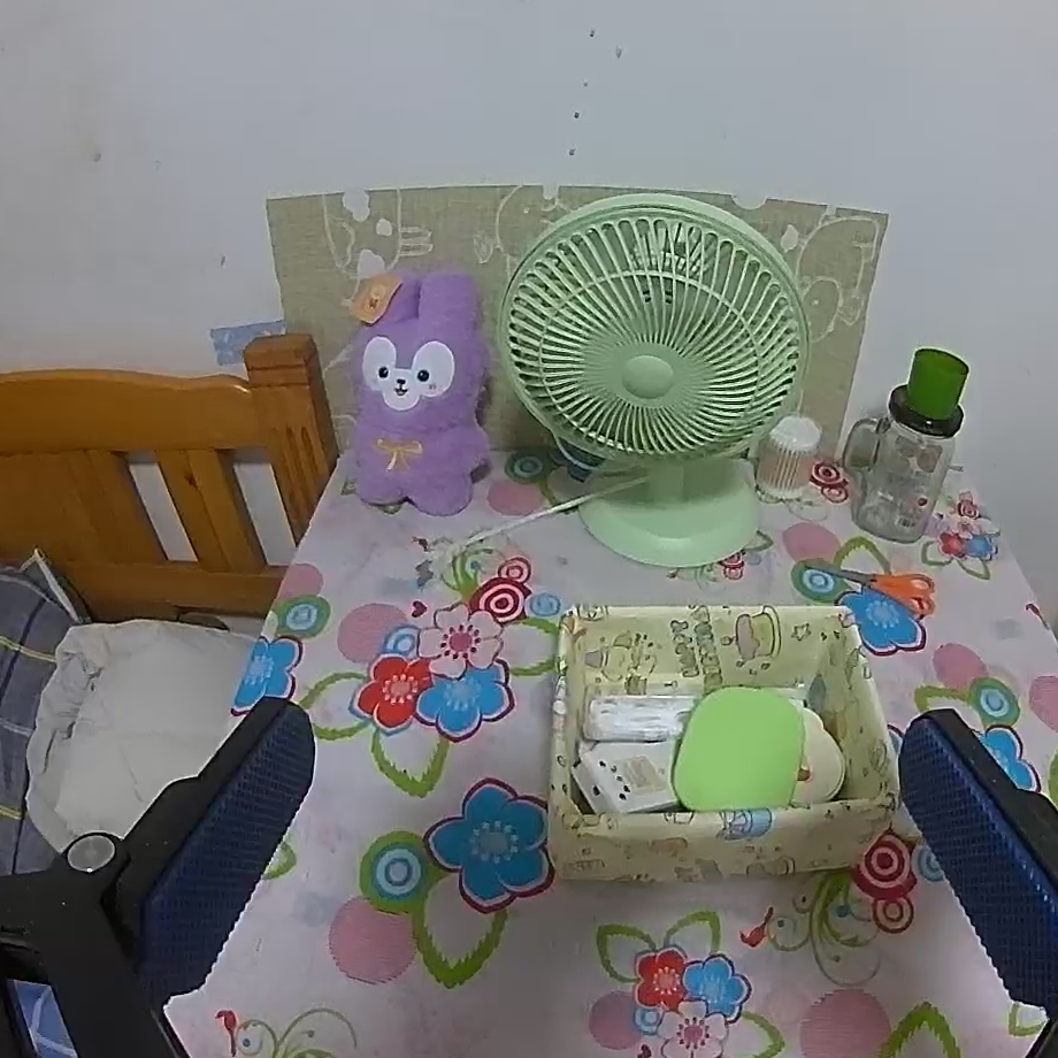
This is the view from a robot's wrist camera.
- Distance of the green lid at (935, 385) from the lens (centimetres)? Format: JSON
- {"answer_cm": 56}
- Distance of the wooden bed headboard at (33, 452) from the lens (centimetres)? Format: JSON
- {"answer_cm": 70}
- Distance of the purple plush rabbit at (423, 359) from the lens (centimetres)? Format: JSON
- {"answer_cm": 61}
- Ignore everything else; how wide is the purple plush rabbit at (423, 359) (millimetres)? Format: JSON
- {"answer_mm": 119}
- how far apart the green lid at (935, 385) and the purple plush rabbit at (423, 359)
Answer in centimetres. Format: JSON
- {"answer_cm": 45}
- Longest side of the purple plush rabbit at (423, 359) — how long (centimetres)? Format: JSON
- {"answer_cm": 22}
